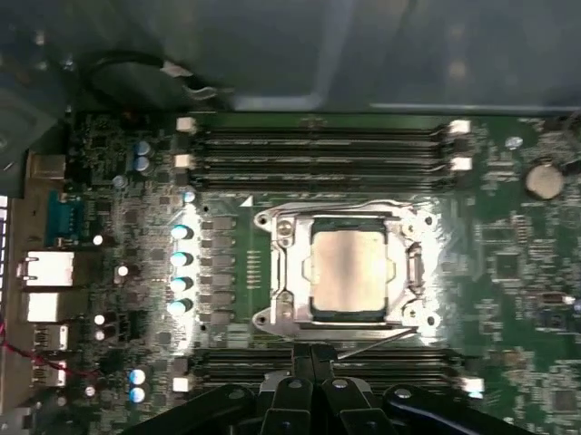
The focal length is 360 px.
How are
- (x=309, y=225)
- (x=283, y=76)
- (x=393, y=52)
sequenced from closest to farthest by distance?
1. (x=393, y=52)
2. (x=283, y=76)
3. (x=309, y=225)

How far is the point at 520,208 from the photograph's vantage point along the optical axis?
0.209 meters

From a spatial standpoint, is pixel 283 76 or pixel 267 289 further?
pixel 267 289

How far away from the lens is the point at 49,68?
152 millimetres

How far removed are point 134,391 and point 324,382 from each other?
125mm

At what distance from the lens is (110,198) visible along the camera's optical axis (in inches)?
8.15

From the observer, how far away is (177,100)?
199 mm

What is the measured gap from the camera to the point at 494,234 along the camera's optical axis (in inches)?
8.18

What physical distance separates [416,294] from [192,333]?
126mm

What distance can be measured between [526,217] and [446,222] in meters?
0.048

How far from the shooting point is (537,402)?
200 mm

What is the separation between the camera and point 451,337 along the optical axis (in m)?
0.202

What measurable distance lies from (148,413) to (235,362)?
0.186 ft

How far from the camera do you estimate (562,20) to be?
5.17 inches

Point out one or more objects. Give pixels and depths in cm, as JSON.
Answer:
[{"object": "thin metal lever", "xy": [373, 344], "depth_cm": 19.9}]

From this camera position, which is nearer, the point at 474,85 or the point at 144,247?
the point at 474,85

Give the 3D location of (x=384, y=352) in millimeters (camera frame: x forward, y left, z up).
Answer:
(199, -53, -72)

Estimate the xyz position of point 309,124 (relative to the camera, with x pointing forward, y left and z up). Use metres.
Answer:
(0.210, -0.012, 0.058)
